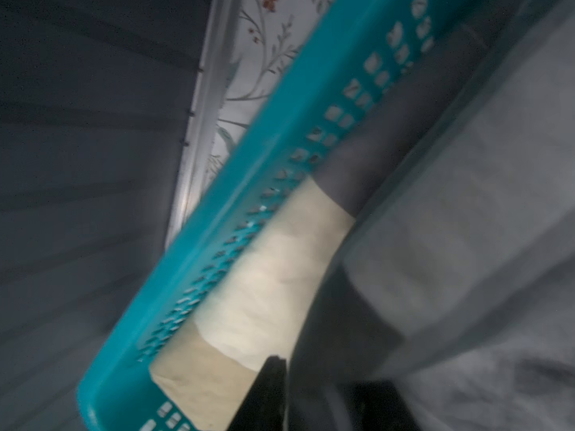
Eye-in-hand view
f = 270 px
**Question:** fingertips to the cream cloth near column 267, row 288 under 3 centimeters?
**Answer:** No

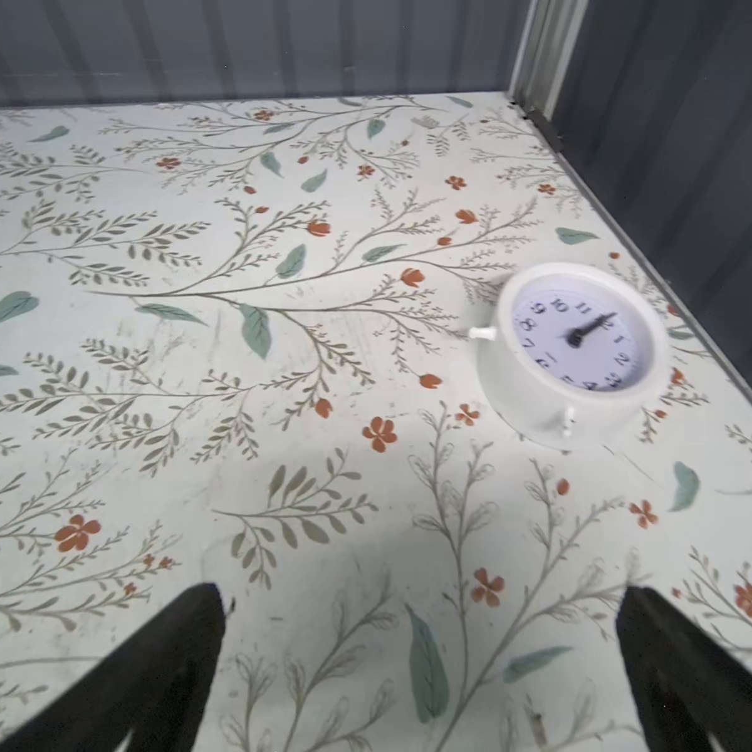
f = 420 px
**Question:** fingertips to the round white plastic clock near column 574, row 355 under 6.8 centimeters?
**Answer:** No

